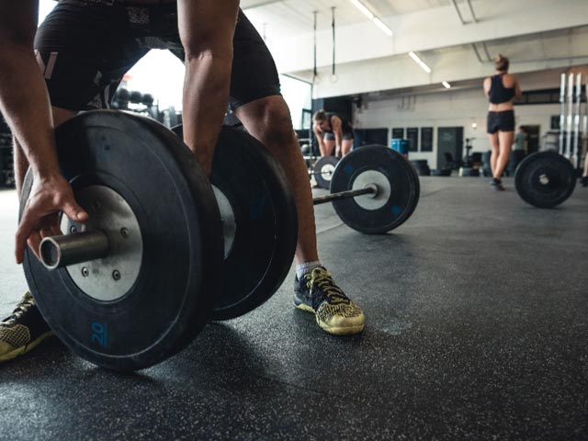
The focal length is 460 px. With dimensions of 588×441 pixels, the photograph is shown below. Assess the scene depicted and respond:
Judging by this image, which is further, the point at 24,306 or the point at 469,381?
the point at 24,306

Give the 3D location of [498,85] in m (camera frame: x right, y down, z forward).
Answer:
(1.48, -0.97, 3.31)

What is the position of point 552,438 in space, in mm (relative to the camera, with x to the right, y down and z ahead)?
(281, 237, 496)

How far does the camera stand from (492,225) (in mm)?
2111

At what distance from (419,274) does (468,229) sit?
2.90 ft

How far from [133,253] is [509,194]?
3616 mm

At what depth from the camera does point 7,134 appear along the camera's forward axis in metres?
5.86

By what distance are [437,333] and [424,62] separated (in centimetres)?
918

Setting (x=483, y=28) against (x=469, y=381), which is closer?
(x=469, y=381)

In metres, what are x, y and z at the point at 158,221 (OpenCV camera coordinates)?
(-0.16, 0.00, 0.55)

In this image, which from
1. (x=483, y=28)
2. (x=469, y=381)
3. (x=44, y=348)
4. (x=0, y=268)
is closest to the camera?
(x=469, y=381)

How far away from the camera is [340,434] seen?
51cm

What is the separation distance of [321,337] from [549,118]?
12713mm

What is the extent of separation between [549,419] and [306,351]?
352 mm

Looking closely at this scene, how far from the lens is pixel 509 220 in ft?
7.37

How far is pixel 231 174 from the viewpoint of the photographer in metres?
0.81

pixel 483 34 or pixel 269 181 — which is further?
pixel 483 34

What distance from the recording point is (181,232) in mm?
538

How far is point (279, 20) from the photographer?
6922 millimetres

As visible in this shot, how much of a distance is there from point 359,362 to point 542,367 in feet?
0.87

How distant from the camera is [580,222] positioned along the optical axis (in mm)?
2168

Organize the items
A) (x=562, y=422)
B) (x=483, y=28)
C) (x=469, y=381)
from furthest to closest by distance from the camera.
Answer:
1. (x=483, y=28)
2. (x=469, y=381)
3. (x=562, y=422)

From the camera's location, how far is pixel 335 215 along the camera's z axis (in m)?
2.56
